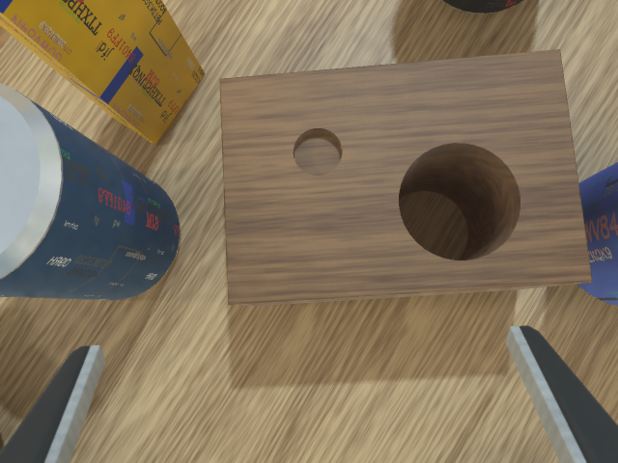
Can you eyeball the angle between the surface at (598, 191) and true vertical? 0°.
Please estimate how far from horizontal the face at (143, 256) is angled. 90°.
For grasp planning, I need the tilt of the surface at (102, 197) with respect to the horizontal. 90°.
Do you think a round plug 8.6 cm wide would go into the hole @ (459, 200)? No.
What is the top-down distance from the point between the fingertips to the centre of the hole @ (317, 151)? 6.3 cm.
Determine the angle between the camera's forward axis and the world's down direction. 9°.
